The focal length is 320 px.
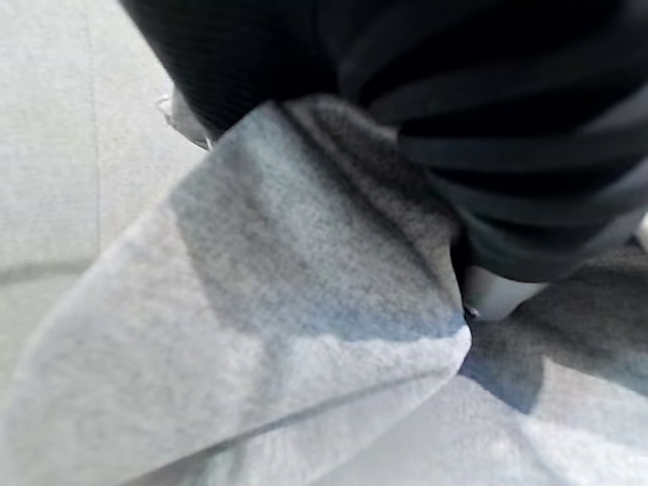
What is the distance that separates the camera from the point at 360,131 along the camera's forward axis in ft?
0.221

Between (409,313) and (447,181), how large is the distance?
28 mm

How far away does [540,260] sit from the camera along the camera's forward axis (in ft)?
0.207

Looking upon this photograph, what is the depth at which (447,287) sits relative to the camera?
0.229 feet

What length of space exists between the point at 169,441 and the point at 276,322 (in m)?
0.042

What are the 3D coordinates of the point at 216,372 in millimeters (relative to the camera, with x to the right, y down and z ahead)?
(-27, 26, 74)

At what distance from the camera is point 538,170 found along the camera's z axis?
0.161ft

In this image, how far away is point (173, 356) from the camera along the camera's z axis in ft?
0.244

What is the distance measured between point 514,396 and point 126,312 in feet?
0.335

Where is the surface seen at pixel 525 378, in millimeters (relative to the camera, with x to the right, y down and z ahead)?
(53, 32, 87)

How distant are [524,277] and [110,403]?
0.099 meters

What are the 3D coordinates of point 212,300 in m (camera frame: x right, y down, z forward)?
(-0.027, 0.009, 0.073)

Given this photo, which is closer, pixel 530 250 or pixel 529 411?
pixel 530 250

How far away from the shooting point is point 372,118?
0.064 meters

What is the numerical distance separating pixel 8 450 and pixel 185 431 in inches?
1.82

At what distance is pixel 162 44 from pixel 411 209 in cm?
5.9

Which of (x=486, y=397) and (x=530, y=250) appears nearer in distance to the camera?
(x=530, y=250)

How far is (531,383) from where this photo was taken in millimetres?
86

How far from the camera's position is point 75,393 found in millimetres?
77

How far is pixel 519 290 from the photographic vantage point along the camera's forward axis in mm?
70
